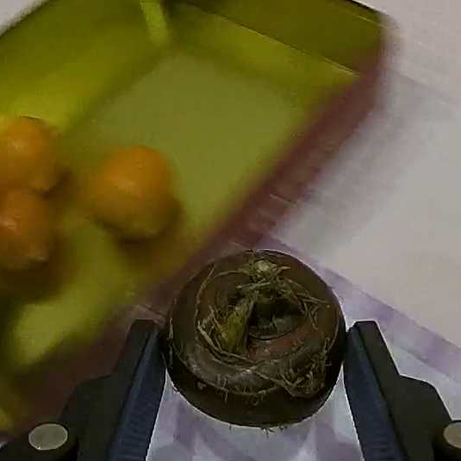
In the image, going from the gold tray at pixel (244, 71) to the dark brown round fruit at pixel (258, 336), is the direction up or down? down
In this gripper camera view, is the dark brown round fruit at pixel (258, 336) too wide to fit between fingers that open to 5.9 cm? Reply YES or NO. NO
does moving the dark brown round fruit at pixel (258, 336) to the gold tray at pixel (244, 71) mean bringing it closer to the camera or farther from the camera? farther
